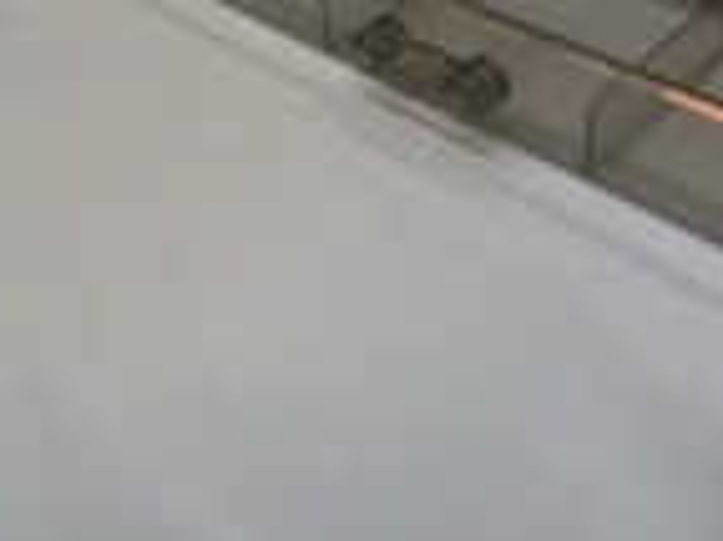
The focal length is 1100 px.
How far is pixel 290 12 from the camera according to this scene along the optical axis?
25.7 cm

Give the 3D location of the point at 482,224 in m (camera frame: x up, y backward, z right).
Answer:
(0.009, -0.214, 0.023)

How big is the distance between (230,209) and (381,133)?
0.124 feet

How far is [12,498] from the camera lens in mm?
176

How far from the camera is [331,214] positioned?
8.58 inches

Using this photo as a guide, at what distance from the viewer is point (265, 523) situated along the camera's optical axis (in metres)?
0.171

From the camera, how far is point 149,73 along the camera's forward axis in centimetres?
25.6

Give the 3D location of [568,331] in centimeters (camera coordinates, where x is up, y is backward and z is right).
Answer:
(-1.0, -19.5, 3.5)

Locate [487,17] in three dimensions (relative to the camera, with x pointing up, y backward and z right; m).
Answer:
(0.049, -0.214, 0.024)

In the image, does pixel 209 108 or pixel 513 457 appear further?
pixel 209 108

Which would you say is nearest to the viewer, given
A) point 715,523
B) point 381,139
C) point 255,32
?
point 715,523

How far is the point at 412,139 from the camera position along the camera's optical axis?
23.3cm

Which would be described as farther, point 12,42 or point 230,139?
point 12,42

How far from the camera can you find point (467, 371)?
7.47 inches

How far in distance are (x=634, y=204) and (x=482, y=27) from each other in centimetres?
4.5

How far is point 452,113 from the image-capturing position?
0.231 m

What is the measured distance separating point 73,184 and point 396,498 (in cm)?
10.1

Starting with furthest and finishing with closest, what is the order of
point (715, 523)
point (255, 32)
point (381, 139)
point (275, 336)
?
point (255, 32), point (381, 139), point (275, 336), point (715, 523)

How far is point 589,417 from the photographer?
182 mm

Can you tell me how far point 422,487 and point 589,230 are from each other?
0.065m

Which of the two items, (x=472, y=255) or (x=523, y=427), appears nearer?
(x=523, y=427)

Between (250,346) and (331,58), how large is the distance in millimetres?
89
